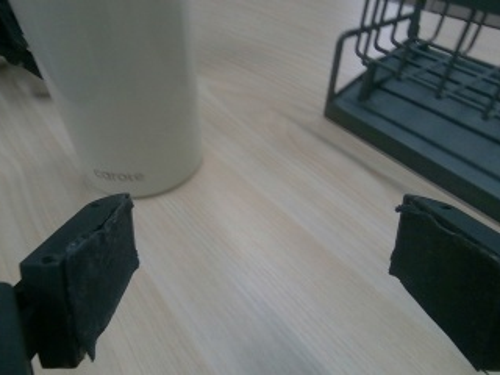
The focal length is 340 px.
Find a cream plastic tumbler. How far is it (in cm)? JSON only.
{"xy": [111, 50], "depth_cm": 14.3}
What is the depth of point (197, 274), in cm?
16.5
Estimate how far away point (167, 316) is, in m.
0.151
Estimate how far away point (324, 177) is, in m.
0.214
